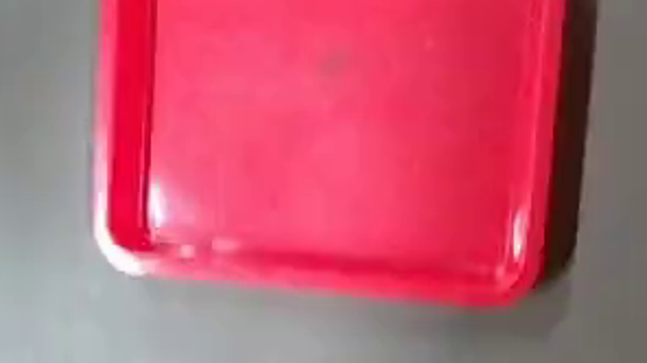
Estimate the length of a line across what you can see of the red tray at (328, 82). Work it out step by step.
Real size ≈ 32.8 cm
Edge pixels: (101, 86), (553, 113)
Size in the image = √((553 - 101)² + (113 - 86)²) = 453 px
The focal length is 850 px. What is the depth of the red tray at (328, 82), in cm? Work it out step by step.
Depth = focal length · real size / size in the image = 850 · 32.8 / 453 = 61.5 cm
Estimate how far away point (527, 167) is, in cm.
58.1
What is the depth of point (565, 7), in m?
0.591
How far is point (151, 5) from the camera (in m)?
0.636
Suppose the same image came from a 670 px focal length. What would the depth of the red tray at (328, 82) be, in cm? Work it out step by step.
Depth = focal length · real size / size in the image = 670 · 32.8 / 453 = 48.5 cm
